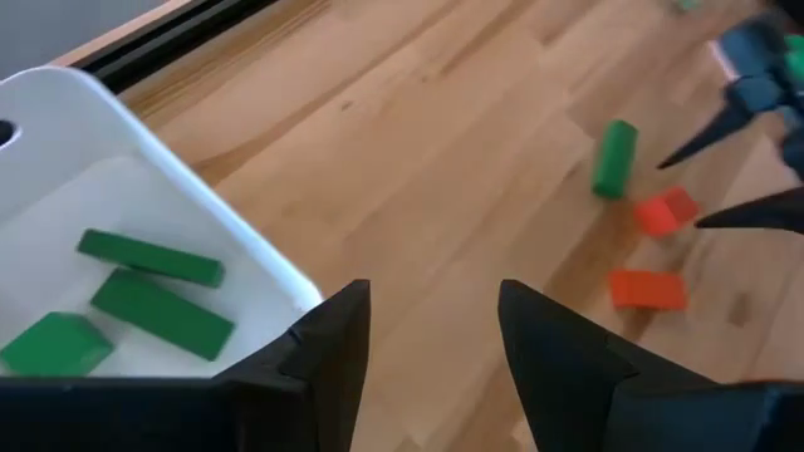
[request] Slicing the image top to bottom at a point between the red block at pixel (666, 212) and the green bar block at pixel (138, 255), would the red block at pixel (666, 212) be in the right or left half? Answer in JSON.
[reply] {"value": "right"}
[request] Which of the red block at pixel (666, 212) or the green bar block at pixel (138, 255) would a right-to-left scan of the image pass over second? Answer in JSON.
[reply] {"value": "the green bar block"}
